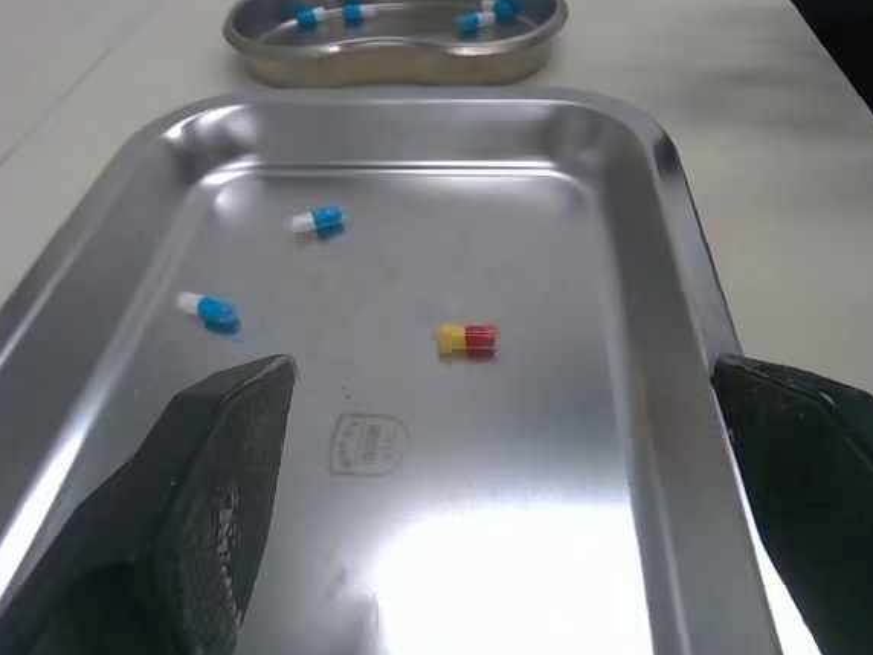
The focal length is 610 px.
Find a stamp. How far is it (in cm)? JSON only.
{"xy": [364, 442], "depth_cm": 17.2}
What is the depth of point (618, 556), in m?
0.15
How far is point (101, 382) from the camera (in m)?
0.19
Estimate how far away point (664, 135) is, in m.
0.23
